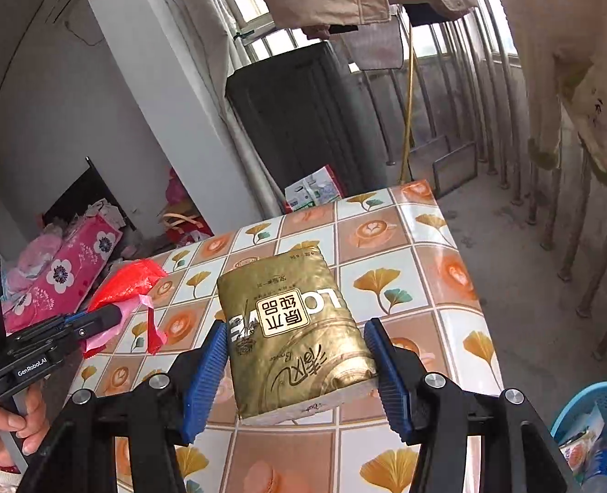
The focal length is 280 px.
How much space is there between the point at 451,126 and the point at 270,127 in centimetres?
105.9

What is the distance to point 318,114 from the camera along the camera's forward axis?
37.83 inches

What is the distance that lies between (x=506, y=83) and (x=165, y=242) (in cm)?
230.4

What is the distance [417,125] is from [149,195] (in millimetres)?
1961

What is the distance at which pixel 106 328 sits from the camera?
145 millimetres

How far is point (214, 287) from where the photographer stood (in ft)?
1.35

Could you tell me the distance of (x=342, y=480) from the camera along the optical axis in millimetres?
150

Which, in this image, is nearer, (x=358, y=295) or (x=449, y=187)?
(x=358, y=295)

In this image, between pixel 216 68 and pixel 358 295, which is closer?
pixel 358 295

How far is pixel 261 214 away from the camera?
1.22m

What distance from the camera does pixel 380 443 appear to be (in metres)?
0.16

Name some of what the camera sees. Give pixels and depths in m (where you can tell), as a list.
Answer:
- blue trash basket (606, 442)
- gold tissue pack (294, 337): 0.100 m
- table (409, 286): 0.274 m

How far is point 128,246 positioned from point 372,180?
212.8 centimetres

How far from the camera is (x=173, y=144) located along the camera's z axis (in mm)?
1053

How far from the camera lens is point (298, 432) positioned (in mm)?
197

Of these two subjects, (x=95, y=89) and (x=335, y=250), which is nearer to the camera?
(x=335, y=250)

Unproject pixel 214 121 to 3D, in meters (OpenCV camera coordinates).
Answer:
(-0.346, -0.493, 0.992)

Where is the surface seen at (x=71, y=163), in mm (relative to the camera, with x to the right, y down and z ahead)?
(-2133, -798, 1870)
